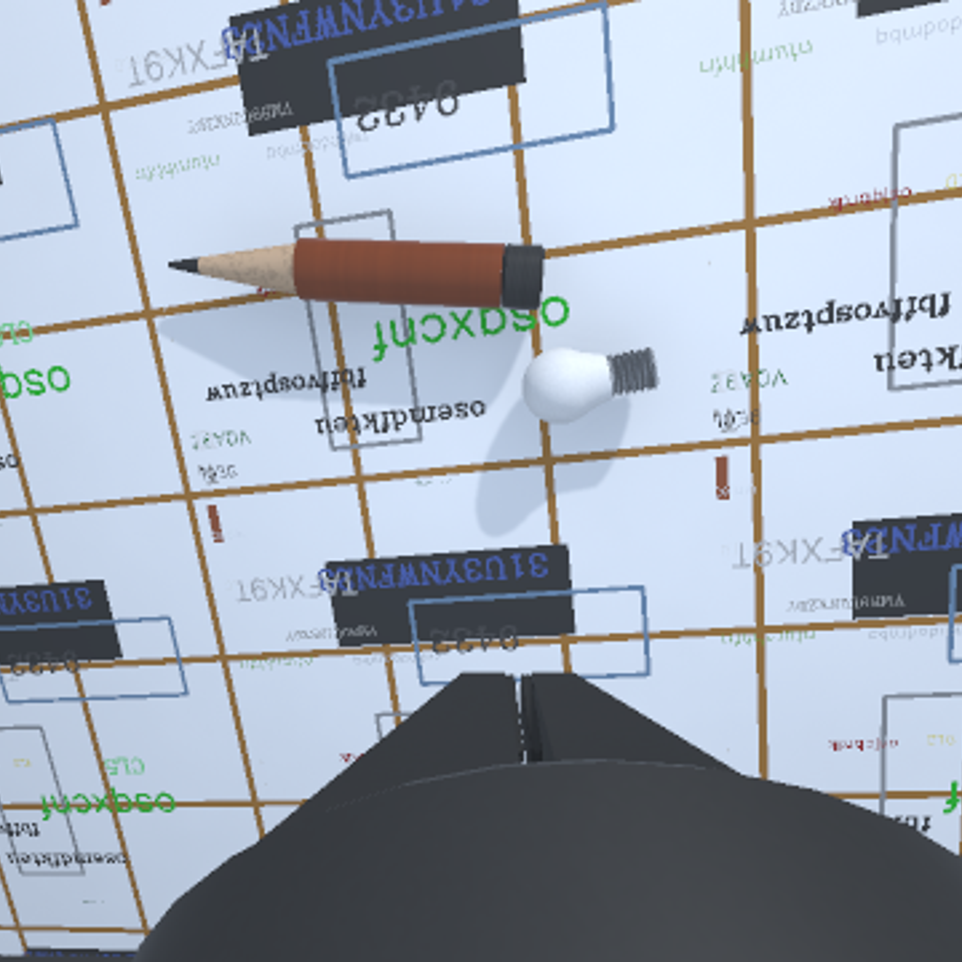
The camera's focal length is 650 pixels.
How much lateral travel brings the tool tip in line with pixel (760, 722), in inches?
right 3.4

How far laterally do the gripper fingers have to travel to be aligned with the marker, in inches?
left 1.1

Is my hand nearer to pixel (821, 49) or to the bulb?
bulb

